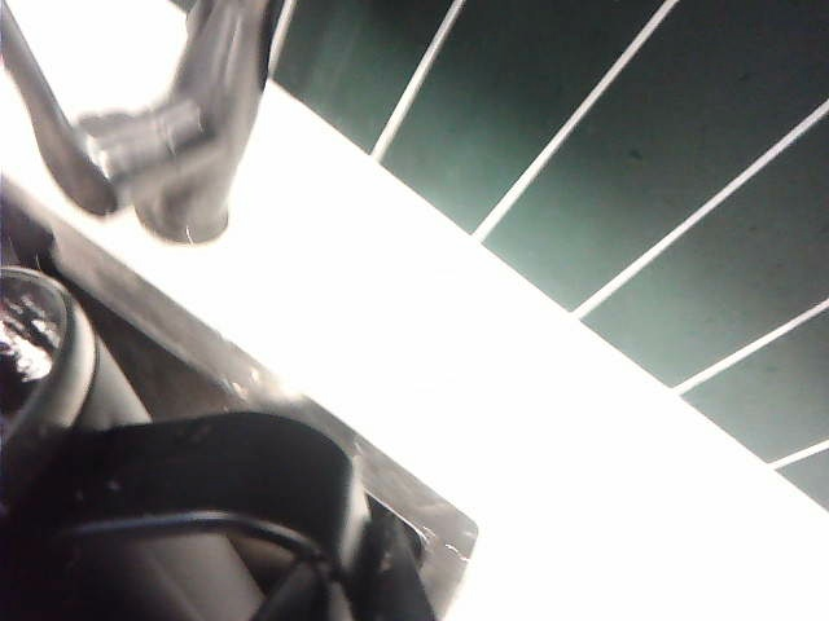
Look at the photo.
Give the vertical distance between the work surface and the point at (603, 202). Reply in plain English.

Its height is 12.7 centimeters.

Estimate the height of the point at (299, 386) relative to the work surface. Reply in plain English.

It's 0.0 centimeters up.

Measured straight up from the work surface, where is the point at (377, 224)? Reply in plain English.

Its height is 3.1 centimeters.

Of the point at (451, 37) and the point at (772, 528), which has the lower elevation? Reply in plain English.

It's the point at (772, 528).

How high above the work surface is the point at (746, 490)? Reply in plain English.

Its height is 4.3 centimeters.

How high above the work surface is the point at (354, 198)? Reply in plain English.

Its height is 3.6 centimeters.

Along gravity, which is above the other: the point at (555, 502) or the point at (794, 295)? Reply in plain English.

The point at (794, 295) is higher.

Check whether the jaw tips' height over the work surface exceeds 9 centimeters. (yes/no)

yes

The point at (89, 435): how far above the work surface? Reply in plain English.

Its height is 16.9 centimeters.

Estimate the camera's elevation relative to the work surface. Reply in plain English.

It's 27.3 centimeters up.

